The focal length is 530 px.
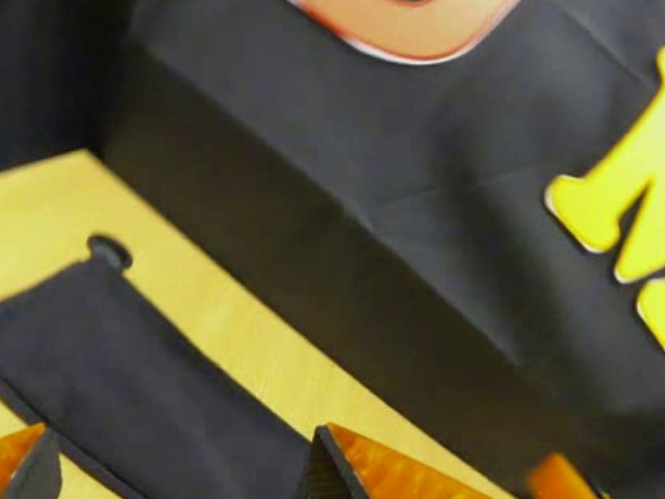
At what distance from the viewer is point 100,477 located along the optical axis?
0.28 meters

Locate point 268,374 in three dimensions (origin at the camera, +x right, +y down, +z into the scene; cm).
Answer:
(-6.4, 15.1, 53.1)

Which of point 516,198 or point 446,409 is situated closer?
point 516,198

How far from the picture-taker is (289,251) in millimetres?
605

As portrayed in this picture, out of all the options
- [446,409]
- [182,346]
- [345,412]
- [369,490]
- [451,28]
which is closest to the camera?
[369,490]

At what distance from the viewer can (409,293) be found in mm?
592

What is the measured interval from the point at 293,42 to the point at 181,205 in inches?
10.45

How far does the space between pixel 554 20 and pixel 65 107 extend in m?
0.62

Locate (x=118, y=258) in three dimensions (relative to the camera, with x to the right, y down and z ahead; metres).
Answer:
(-0.221, 0.012, 0.502)

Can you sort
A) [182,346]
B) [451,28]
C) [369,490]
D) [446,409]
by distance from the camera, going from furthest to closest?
[446,409], [451,28], [182,346], [369,490]

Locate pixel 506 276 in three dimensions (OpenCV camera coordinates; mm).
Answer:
(205, 35, 578)

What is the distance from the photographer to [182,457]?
34.1 centimetres

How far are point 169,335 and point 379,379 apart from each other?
0.33 metres

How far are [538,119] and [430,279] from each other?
23.7 centimetres

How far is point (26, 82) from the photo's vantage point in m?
0.56

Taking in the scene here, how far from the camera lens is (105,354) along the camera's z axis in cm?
36.7

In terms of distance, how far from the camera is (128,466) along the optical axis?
0.30 meters

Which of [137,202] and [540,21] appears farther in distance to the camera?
[137,202]

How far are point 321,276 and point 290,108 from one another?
222mm

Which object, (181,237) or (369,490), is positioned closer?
(369,490)

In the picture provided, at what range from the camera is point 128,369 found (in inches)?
14.65

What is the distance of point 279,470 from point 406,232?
311mm

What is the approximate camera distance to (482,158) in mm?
548
